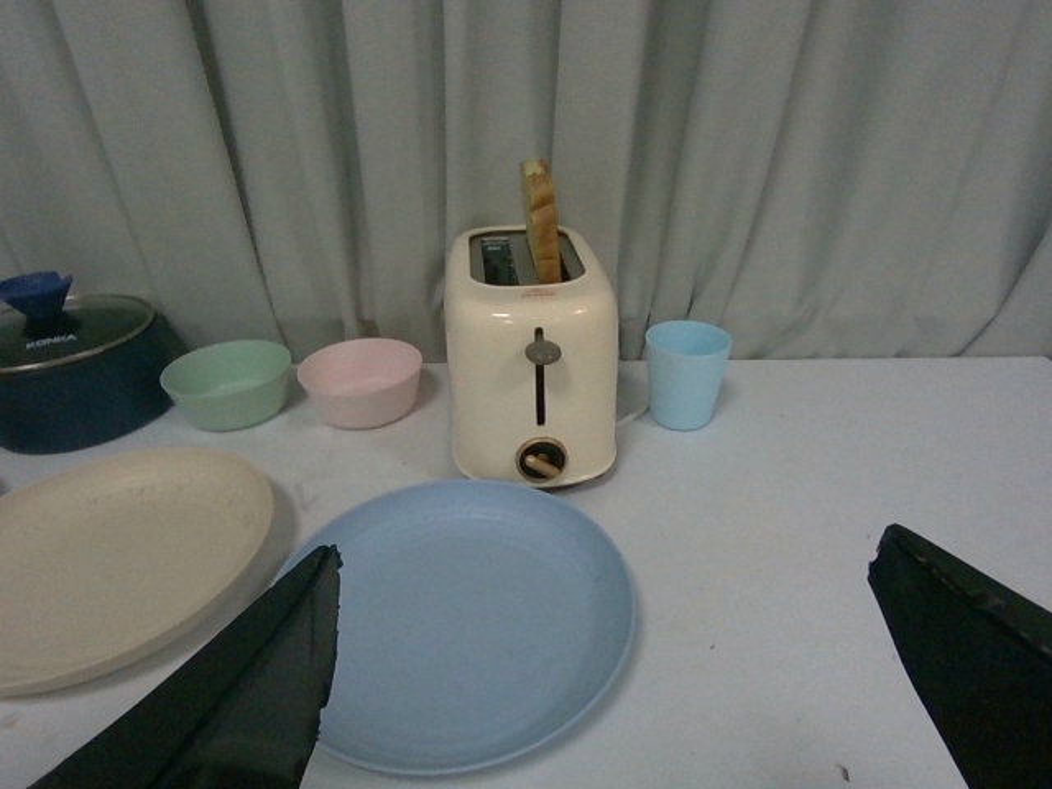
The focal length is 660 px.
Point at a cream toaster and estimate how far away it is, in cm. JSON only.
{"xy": [531, 346], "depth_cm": 45.3}
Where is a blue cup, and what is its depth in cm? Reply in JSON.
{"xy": [692, 370], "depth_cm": 57.9}
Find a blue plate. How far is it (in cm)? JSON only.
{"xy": [487, 599], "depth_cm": 43.3}
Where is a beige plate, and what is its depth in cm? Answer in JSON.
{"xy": [125, 546], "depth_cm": 48.4}
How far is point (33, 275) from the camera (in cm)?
61.2
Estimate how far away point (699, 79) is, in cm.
56.0
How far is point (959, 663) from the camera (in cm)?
8.2
